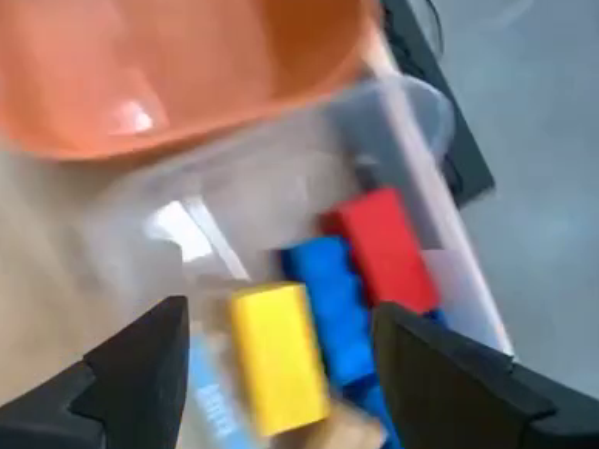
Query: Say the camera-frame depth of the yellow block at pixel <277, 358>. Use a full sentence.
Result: In camera coordinates, the yellow block at pixel <277, 358> has a depth of 208 mm.
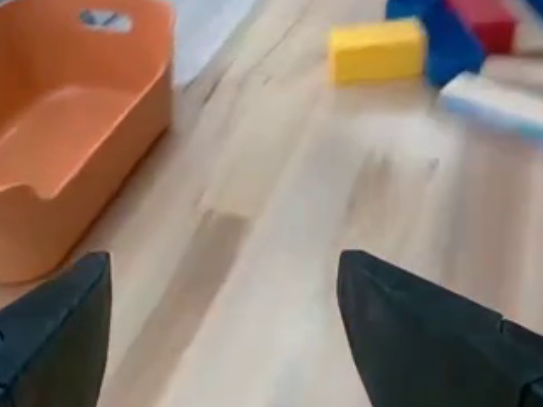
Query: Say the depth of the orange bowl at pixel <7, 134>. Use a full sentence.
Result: In camera coordinates, the orange bowl at pixel <7, 134> has a depth of 376 mm.
